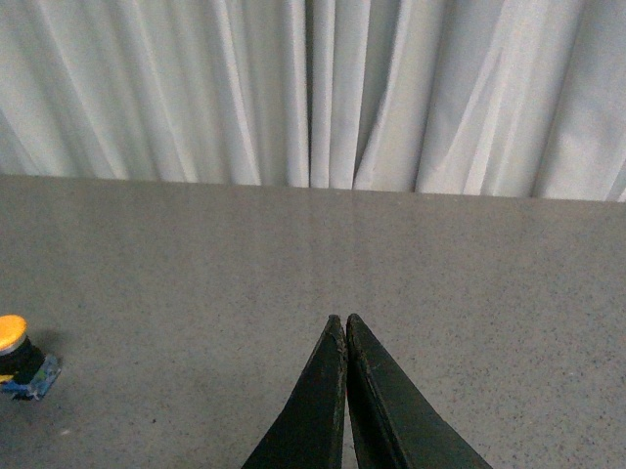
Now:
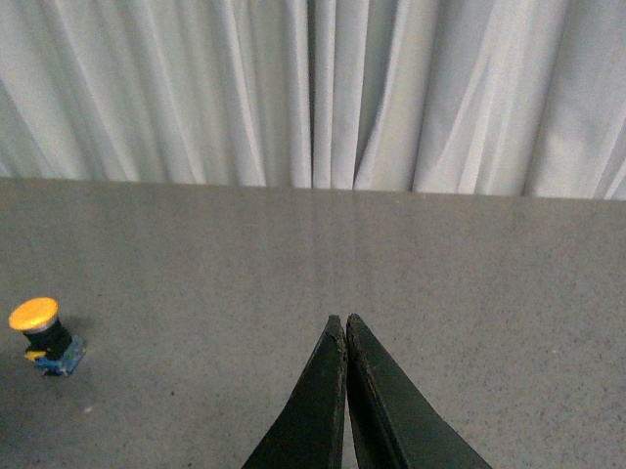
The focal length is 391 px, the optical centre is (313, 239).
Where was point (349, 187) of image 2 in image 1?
[349, 186]
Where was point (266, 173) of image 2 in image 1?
[261, 171]
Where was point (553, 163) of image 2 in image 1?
[564, 164]
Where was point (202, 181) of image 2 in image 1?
[194, 179]
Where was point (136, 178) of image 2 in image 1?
[124, 175]
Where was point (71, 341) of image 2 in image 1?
[44, 361]
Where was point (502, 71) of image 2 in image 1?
[513, 66]
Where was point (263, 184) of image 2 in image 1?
[258, 183]
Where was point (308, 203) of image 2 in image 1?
[305, 203]
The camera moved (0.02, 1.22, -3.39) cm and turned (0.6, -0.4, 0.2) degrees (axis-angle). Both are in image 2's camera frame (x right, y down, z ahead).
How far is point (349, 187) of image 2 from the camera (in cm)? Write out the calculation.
Same point in image 1: (349, 186)
Lens distortion: small
Without the rotation = (349, 186) rotated by (-0.6, 0.4, -0.2) degrees = (352, 190)
Disparity in x = 352 − 349 = 3 px, too small to triangulate
Estimated depth ≈ 67.9 cm
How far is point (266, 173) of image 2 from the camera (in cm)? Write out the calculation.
Same point in image 1: (261, 171)
Lens distortion: small
Without the rotation = (261, 171) rotated by (-0.6, 0.4, -0.2) degrees = (264, 175)
Disparity in x = 264 − 266 = -2 px, too small to triangulate
Estimated depth ≈ 71.3 cm
